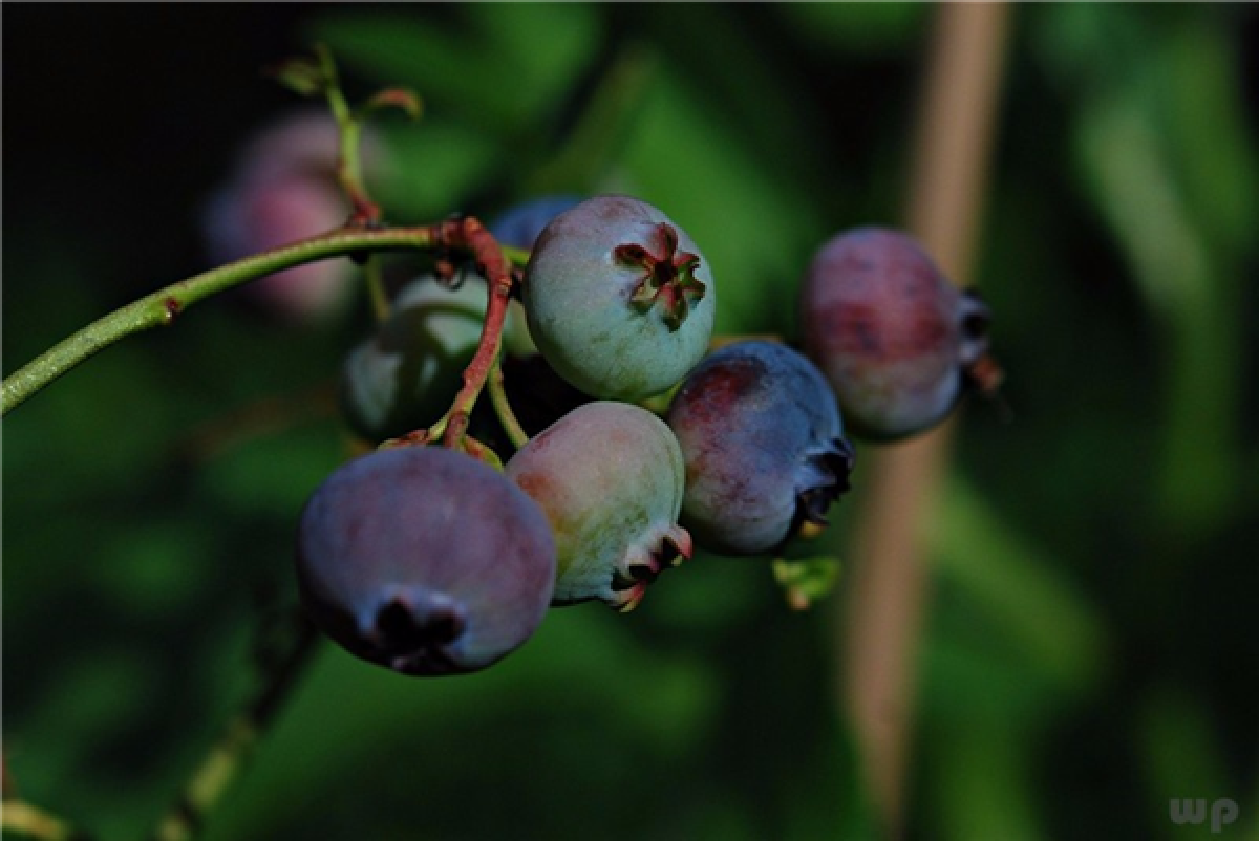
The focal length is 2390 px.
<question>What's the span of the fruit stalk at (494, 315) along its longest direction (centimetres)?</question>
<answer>1.4 centimetres.</answer>
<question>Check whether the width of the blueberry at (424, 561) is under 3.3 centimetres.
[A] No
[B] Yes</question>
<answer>B</answer>
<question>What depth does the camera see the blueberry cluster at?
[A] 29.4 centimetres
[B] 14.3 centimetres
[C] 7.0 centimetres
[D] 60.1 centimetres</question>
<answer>B</answer>
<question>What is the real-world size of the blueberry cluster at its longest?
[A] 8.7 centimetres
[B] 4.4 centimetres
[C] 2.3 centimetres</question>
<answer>B</answer>
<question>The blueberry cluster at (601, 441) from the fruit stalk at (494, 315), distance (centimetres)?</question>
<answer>1.0 centimetres.</answer>
